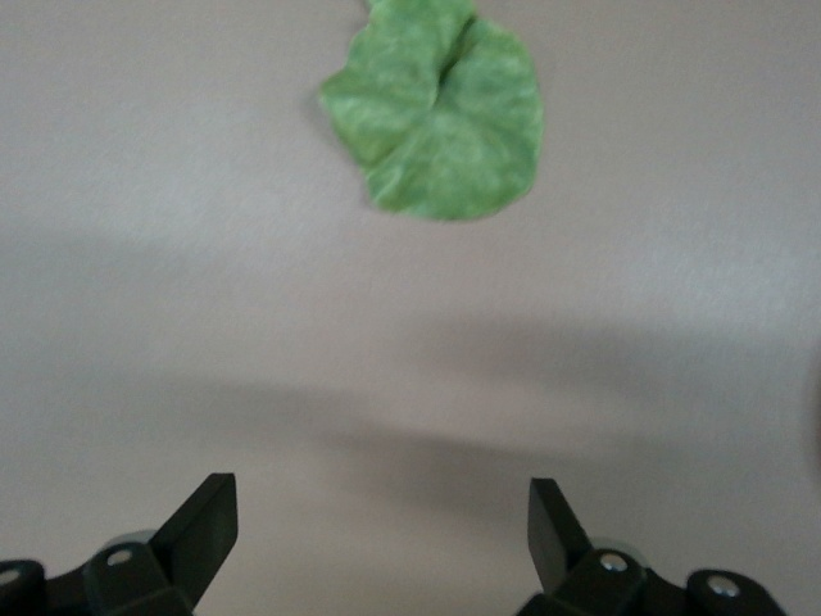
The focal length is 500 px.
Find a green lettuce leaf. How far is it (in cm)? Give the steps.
Position in the image: (431, 103)
Opposite edges: (326, 109), (541, 109)
Apparent size = 541 - 326 = 215 px
Real size ≈ 10.6 cm
Depth = focal length * real size / apparent size = 500 * 10.6 / 215 = 24.7 cm
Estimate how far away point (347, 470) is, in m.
0.265
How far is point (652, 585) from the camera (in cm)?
10.2
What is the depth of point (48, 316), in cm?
26.0
